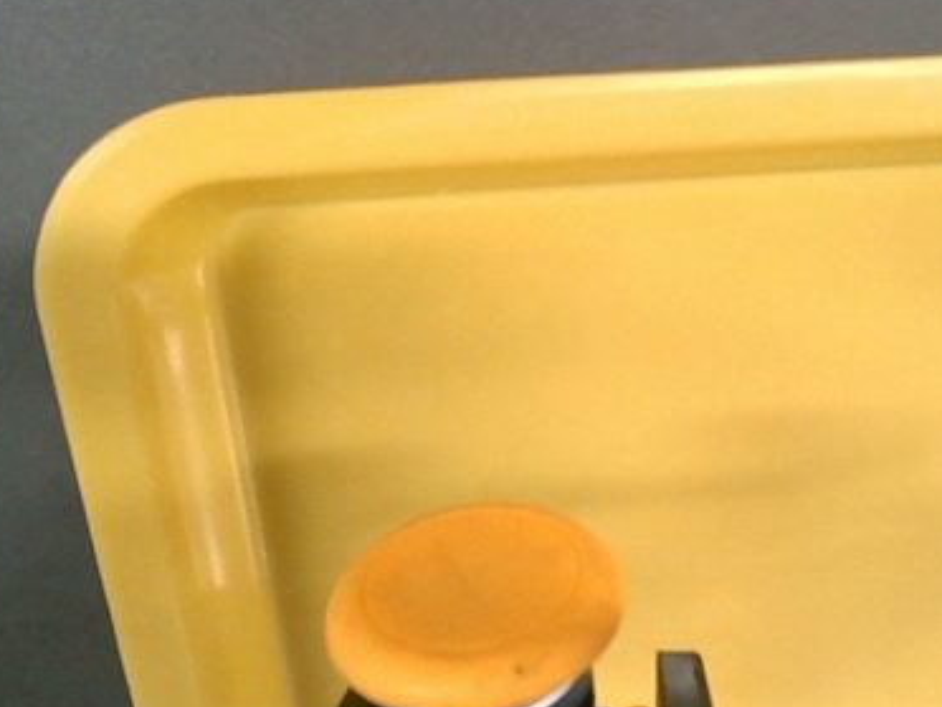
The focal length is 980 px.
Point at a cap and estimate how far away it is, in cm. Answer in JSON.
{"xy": [472, 609], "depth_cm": 12.6}
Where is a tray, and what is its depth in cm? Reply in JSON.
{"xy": [773, 394], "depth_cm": 22.8}
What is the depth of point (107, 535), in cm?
19.1
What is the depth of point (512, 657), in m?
0.119
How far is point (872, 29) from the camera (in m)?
0.206
